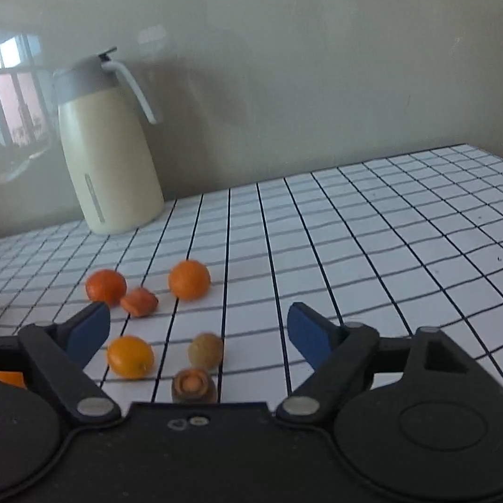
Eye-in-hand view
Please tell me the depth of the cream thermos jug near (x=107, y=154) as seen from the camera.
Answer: Around 482 millimeters
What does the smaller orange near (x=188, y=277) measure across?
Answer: Around 39 millimeters
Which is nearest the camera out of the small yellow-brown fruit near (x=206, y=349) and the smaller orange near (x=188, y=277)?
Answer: The small yellow-brown fruit
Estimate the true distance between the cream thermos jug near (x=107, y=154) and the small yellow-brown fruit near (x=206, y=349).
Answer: Around 341 millimeters
